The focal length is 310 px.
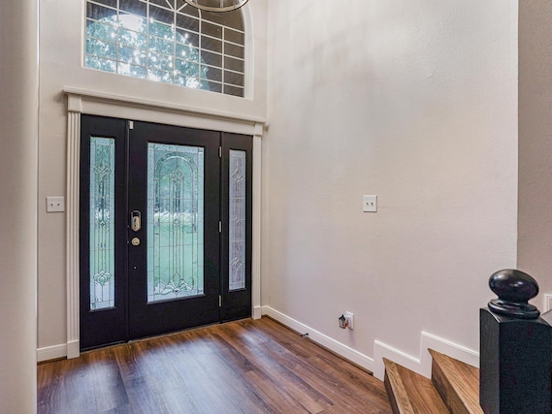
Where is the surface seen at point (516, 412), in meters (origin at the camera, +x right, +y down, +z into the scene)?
(0.41, 0.35, 0.54)

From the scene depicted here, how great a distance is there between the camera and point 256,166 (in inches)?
134

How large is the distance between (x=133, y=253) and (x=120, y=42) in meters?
1.91

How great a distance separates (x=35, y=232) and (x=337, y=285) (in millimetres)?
2087

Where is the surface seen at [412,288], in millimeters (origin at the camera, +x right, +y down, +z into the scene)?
(879, 526, 2024)

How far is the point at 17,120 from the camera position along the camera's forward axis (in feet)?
3.60

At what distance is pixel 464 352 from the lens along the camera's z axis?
1.75 m

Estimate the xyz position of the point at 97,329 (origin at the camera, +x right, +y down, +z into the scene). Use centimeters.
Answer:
(-152, 104, 257)

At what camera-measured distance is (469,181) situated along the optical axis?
1743mm

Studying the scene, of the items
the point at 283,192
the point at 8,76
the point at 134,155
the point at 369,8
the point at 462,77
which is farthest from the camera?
the point at 283,192

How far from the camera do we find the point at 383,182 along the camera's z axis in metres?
2.21

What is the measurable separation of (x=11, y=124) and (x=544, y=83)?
227 cm

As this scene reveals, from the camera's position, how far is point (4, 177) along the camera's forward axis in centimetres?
106

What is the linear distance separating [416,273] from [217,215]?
1932mm

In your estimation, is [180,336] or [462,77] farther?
[180,336]

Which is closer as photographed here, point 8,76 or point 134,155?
point 8,76

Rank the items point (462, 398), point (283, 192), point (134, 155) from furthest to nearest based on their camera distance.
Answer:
point (283, 192)
point (134, 155)
point (462, 398)

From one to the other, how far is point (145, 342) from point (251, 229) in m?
1.48

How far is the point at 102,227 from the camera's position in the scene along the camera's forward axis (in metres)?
2.61

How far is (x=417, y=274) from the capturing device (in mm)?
1995

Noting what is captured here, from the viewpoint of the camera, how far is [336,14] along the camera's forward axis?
8.47 ft

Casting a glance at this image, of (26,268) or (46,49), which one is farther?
(46,49)

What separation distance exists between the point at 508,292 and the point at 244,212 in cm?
288
